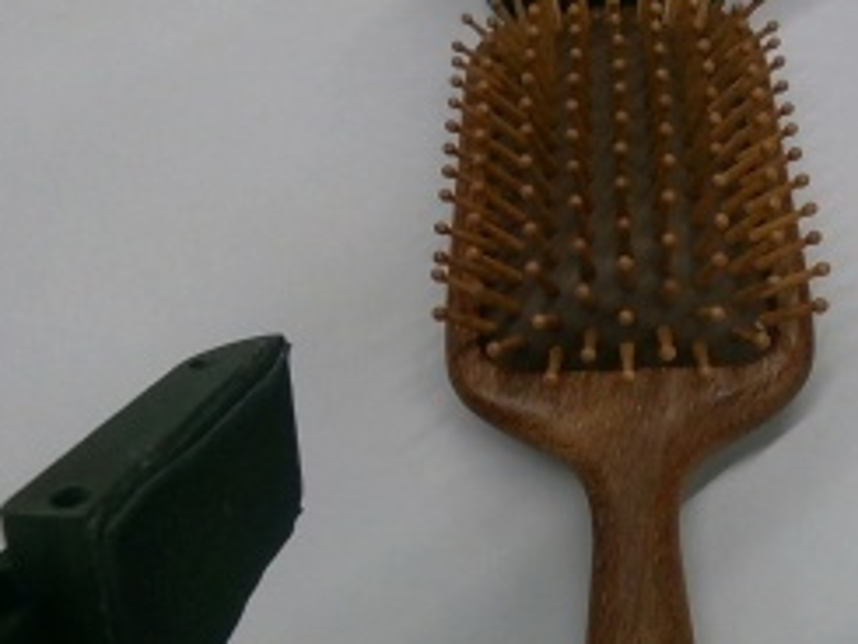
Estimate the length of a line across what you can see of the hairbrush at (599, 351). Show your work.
Actual size ≈ 7.8 cm
Endpoints: (446, 351), (810, 351)
Size in pixels = 810 - 446 = 364 px
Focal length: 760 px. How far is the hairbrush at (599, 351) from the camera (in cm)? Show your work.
Distance = focal length × actual size / size in pixels = 760 × 7.8 / 364 = 16.3 cm
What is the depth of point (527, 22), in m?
0.20
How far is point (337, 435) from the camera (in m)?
0.18
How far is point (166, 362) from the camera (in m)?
0.19
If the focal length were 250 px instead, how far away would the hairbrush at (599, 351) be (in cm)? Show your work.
Distance = focal length × actual size / size in pixels = 250 × 7.8 / 364 = 5.4 cm
